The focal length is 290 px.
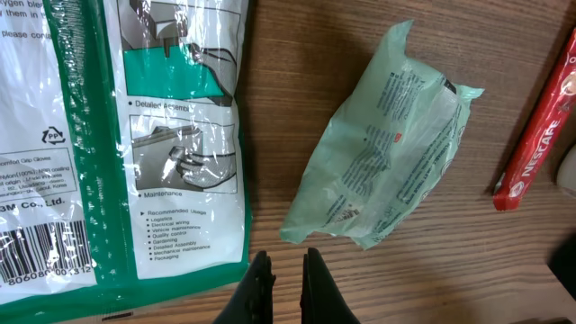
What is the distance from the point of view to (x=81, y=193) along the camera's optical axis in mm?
138

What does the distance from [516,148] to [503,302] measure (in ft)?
0.723

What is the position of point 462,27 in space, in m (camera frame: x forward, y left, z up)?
(0.167, -0.100, 0.078)

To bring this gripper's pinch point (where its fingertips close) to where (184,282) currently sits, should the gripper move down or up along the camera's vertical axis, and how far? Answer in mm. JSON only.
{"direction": "down", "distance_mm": 39}

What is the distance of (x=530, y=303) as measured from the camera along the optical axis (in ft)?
1.170

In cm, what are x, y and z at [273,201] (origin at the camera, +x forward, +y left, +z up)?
(18.4, 1.0, -2.4)

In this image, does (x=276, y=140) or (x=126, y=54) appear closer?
(x=126, y=54)

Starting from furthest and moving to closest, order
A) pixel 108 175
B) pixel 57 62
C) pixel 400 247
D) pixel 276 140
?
pixel 400 247
pixel 276 140
pixel 108 175
pixel 57 62

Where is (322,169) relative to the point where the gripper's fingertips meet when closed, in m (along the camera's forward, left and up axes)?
(0.059, -0.019, 0.030)

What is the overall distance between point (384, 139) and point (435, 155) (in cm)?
3.2

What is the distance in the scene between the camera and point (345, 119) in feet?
0.495

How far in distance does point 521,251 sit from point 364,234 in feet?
0.784

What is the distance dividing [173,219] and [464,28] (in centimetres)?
19.8

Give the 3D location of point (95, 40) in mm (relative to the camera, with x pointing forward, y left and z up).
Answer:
(116, 78, 49)

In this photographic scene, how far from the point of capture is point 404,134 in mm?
144

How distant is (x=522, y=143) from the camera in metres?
0.217

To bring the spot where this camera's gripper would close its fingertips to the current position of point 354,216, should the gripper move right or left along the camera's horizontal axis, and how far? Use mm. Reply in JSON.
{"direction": "right", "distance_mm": 35}

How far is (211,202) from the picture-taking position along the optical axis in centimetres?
15.5

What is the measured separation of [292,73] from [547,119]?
0.625 ft

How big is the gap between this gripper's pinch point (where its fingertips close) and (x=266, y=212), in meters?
0.092

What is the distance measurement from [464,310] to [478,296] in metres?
0.021

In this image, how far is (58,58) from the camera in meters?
0.114

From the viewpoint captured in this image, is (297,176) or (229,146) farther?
(297,176)

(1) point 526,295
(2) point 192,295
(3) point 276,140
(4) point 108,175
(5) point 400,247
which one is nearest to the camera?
(4) point 108,175

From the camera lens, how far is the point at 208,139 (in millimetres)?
137

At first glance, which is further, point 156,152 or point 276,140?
point 276,140

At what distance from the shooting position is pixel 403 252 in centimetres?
24.3
